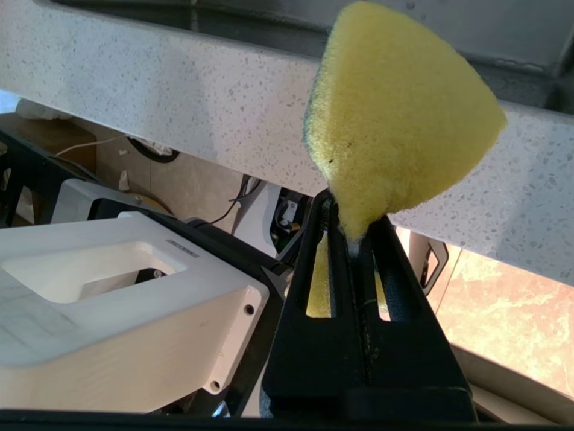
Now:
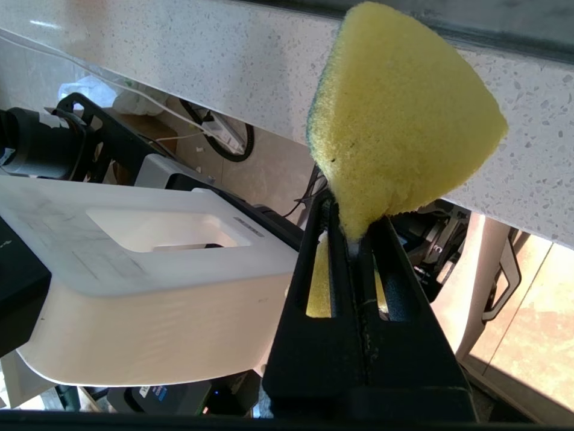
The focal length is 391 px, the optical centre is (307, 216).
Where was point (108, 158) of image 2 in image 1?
[19, 185]
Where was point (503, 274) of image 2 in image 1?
[432, 253]
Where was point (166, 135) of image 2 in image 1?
[83, 141]
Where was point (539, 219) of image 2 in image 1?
[449, 229]
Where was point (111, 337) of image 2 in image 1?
[47, 400]
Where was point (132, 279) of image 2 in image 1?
[64, 336]
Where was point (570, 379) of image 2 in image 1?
[497, 337]
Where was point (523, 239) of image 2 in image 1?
hidden
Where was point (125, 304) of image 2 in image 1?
[59, 365]
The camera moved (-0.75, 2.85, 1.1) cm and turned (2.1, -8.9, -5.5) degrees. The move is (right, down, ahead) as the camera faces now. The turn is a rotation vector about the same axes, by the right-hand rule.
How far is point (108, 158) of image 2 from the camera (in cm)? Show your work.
Same point in image 1: (19, 185)
Lens distortion: small
Corrected for the turn = (19, 185) rotated by (-2.1, 8.9, 5.5) degrees = (107, 179)
Parallax in y = 179 - 158 = 21 px
Pixels from centre = 179 - 216 = -37 px
Depth = (focal length * move down - pixels from centre * move ahead) / parallax = (391 * 2.85 - (-37) * 1.1) / 21 = (1114.35 - (-40.7)) / 21 = 1155.05 / 21 = 55.0 cm
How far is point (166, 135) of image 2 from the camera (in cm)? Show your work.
Same point in image 1: (83, 141)
Lens distortion: small
Corrected for the turn = (83, 141) rotated by (-2.1, 8.9, 5.5) degrees = (165, 144)
Parallax in y = 144 - 135 = 9 px, too small to triangulate
Depth by eye ≈ 169.8 cm
